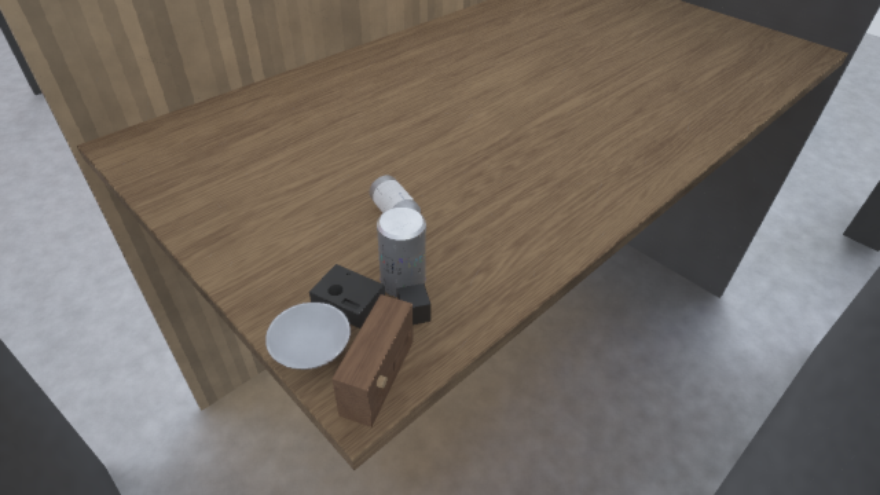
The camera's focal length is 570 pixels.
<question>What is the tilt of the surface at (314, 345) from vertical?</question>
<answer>~90 deg</answer>
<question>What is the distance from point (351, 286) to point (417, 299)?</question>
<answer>~3.9 inches</answer>
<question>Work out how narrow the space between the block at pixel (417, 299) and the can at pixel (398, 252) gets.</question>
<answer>~0.4 inches</answer>
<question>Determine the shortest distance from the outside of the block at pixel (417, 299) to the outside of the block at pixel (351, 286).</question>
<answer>~0.9 inches</answer>
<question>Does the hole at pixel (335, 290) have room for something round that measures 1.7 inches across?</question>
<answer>no</answer>
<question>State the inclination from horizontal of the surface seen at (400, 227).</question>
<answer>~0 deg</answer>
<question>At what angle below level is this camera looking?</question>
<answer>~43 deg</answer>
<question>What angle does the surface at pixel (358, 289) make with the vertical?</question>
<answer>~90 deg</answer>
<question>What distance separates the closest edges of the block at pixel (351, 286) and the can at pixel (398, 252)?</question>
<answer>~0.3 inches</answer>
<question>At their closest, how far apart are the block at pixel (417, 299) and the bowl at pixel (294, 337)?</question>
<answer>~2.8 inches</answer>
